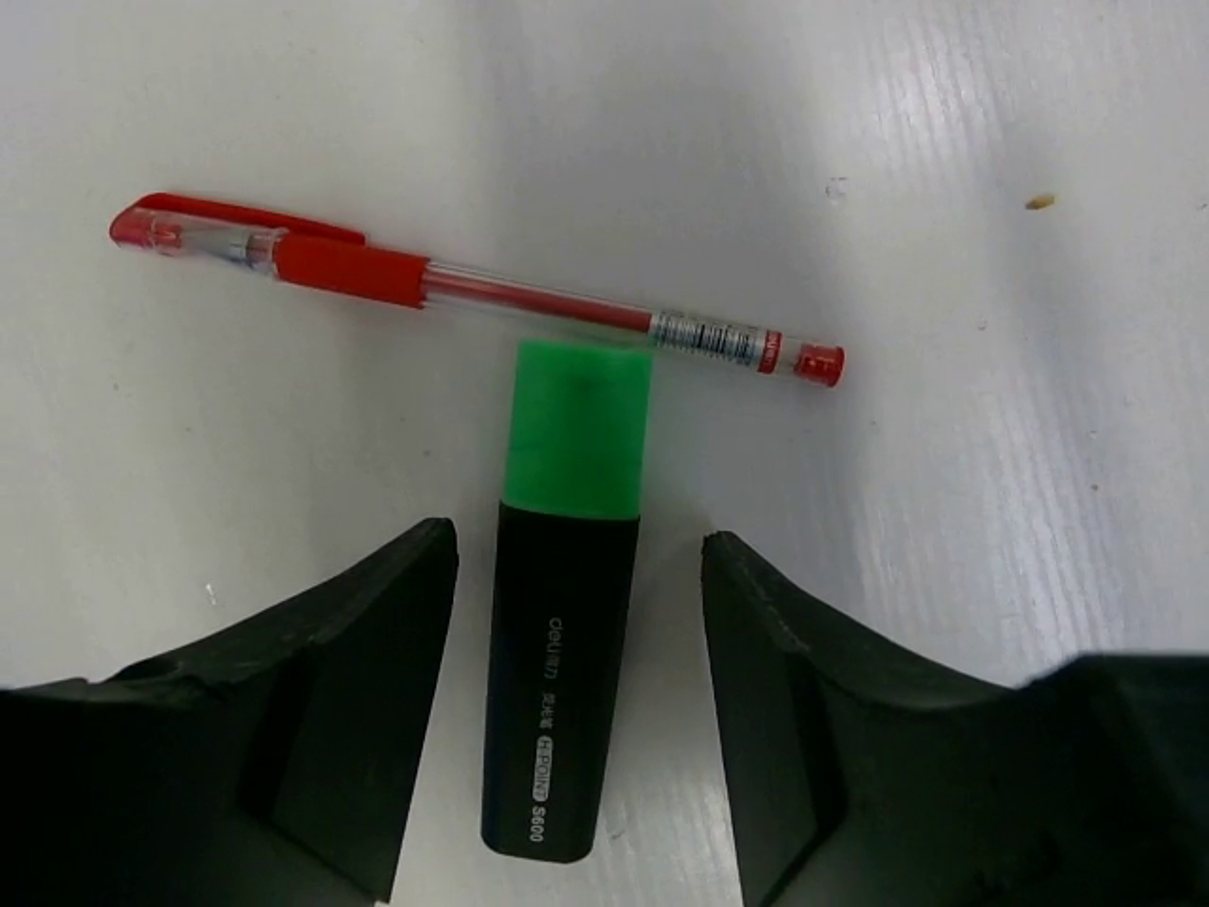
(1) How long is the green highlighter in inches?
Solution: 4.1 inches
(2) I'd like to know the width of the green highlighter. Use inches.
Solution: 1.0 inches
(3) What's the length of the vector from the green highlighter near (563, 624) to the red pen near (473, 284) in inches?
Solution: 2.7 inches
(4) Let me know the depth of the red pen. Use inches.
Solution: 5.9 inches
